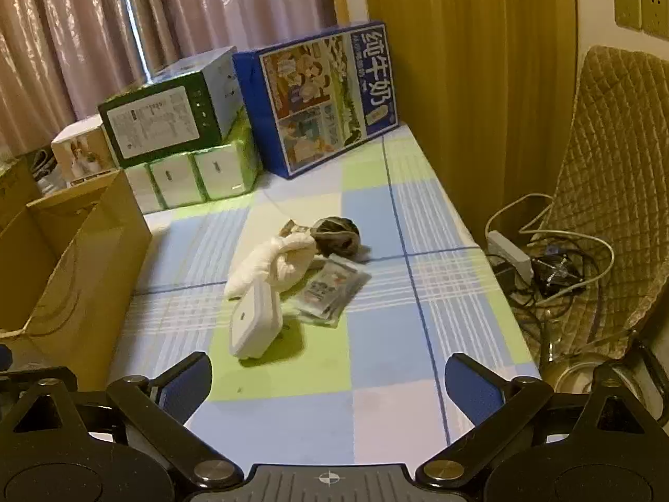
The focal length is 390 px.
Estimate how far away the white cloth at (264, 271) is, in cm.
45.8
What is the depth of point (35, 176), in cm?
128.7
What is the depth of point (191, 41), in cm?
134.2
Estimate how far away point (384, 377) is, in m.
0.335
